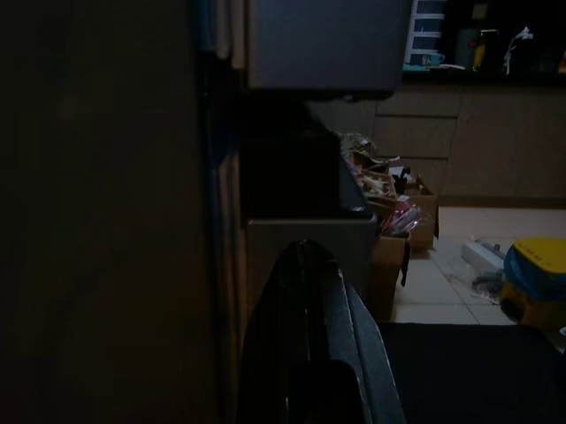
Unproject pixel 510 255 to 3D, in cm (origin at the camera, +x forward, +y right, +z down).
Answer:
(118.8, 76.1, 13.9)

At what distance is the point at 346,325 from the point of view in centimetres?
7.2

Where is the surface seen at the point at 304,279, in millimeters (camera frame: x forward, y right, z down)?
(84, 5, 15)

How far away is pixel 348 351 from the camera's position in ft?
0.22

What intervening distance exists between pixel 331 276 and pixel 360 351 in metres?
0.02

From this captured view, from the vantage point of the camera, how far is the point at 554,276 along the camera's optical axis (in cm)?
105.6

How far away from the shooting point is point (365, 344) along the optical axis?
0.231 ft

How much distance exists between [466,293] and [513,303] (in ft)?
0.50

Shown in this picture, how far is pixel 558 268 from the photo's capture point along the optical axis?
3.472 feet

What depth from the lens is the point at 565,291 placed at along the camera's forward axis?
1062 millimetres

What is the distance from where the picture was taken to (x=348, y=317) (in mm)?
74

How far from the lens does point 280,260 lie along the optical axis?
0.09 meters

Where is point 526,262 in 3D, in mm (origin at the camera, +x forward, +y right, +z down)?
(1123, 771, 154)

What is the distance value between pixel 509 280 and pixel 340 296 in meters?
1.36

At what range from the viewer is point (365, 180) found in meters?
1.25
